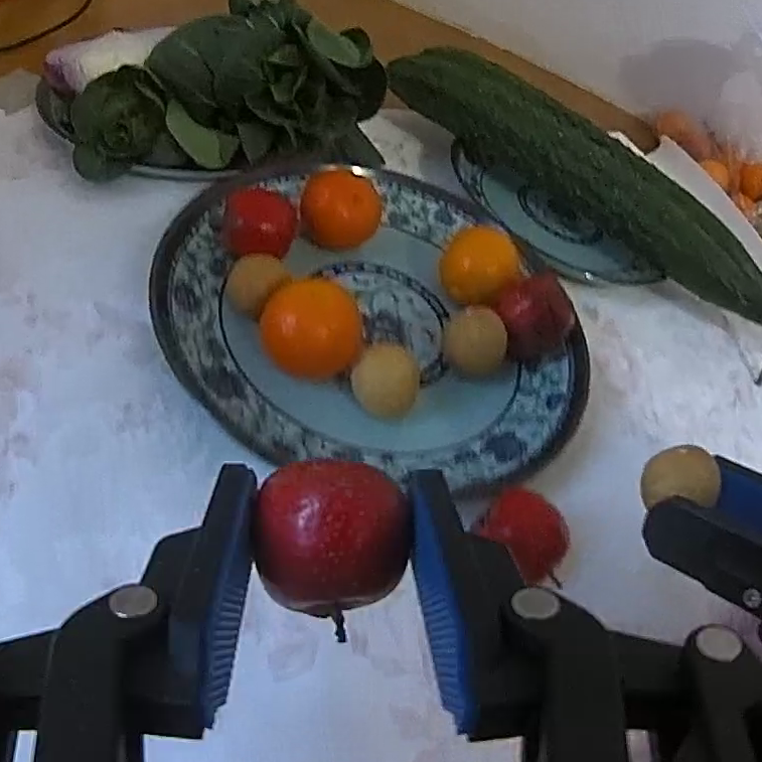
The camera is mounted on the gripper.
If the robot picked up the blue patterned plate at (572, 246), would it need to carry it left or right to reach the orange at (309, 323)?
a: right
b: left
b
right or left: where does the blue patterned plate at (572, 246) have to go to get to the red apple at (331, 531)?
a: left
b: right
a
is the red apple more than 40 mm across
a: Yes
b: No
b
Is the orange at (309, 323) narrow enough to be grasped by fingers that can open only to 50 mm?
a: Yes
b: No
a
The orange at (309, 323) is staying where it is; to get the blue patterned plate at (572, 246) there, must it go farther from the camera or closer to it?
a: farther
b: closer
b
